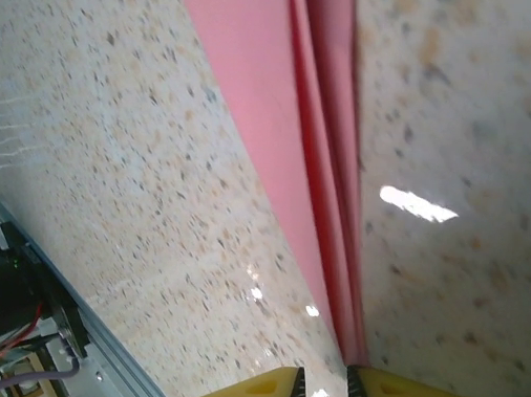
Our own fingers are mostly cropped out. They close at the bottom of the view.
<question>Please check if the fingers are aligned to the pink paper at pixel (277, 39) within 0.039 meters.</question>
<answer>No</answer>
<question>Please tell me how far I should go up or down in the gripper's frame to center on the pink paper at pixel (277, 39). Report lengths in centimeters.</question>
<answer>7.1 up</answer>
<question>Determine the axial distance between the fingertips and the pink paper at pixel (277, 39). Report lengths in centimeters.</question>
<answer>1.0</answer>
